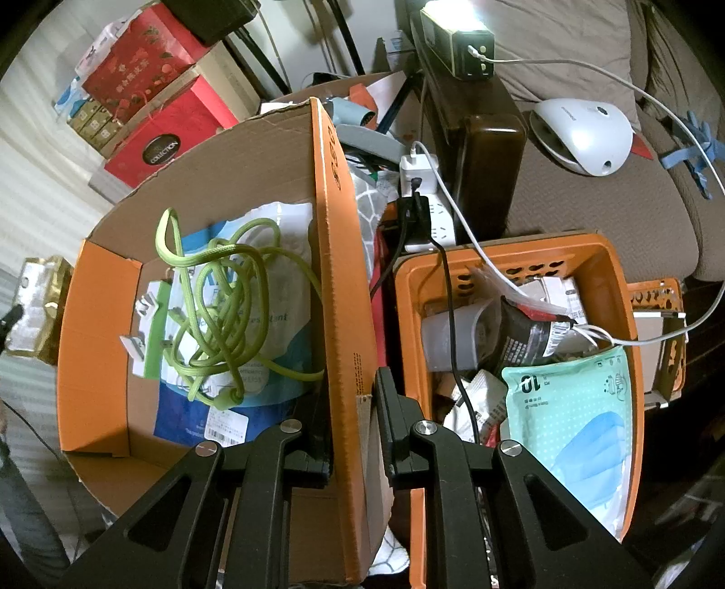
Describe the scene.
A gripper with black jaws is over an open cardboard box holding a coiled green cord and a blue and white package. To the right, an orange plastic basket holds a teal packet and other odds and ends, beside a brown cushioned seat. Red bags or boxes stand at the upper left, near pale curtains.
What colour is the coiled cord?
Yellowish green
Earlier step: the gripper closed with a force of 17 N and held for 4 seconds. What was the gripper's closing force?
17 N
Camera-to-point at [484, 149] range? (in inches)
~9.7 in.
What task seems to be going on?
The gripper seems to be moving items into or out of the cardboard box.
